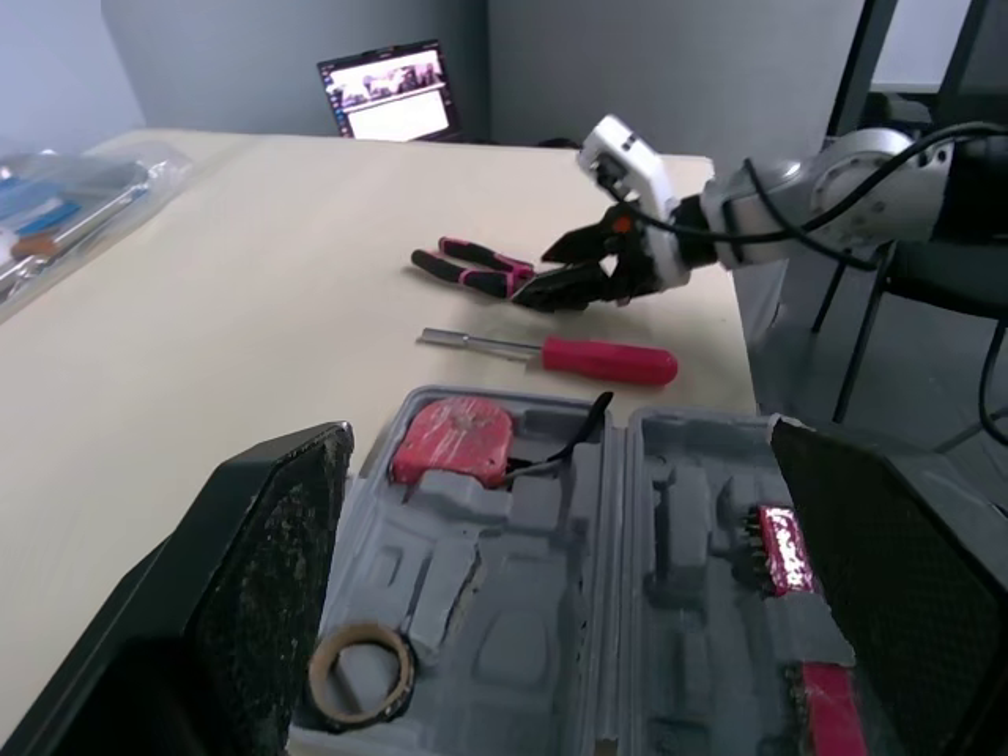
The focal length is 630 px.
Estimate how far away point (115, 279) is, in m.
0.51
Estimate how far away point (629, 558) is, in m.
0.27
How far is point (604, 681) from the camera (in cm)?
22.7
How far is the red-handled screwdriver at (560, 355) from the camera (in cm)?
41.4
